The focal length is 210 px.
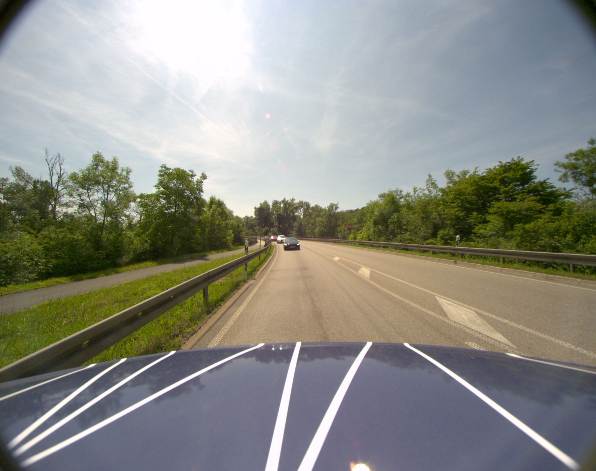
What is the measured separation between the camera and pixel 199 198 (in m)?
16.3

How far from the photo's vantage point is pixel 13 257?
817 centimetres

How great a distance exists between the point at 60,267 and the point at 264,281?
905 cm

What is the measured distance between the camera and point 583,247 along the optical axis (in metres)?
8.12

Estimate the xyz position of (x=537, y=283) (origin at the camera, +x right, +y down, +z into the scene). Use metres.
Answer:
(7.33, 1.40, 6.44)

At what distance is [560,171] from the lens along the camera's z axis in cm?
2496

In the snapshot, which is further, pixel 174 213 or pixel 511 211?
pixel 174 213

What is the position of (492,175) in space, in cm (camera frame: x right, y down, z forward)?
(1271, -407, 1377)

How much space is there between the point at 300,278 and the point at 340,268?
113 inches

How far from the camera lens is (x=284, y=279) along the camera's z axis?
8.12m

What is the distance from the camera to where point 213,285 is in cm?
485

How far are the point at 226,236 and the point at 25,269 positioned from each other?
16.6m

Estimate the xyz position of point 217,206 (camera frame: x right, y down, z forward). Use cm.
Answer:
(-895, -341, 2303)

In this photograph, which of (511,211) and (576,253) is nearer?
(576,253)

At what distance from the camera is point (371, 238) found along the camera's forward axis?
24.6 m

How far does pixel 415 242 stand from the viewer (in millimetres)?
17156

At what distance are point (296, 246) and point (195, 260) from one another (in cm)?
1072

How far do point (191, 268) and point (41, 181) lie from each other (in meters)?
111

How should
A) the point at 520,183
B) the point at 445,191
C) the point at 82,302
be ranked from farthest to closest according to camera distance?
the point at 445,191 → the point at 520,183 → the point at 82,302

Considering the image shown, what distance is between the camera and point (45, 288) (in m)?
7.38

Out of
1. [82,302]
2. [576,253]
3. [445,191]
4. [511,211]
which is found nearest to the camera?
[82,302]

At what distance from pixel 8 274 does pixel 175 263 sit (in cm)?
627
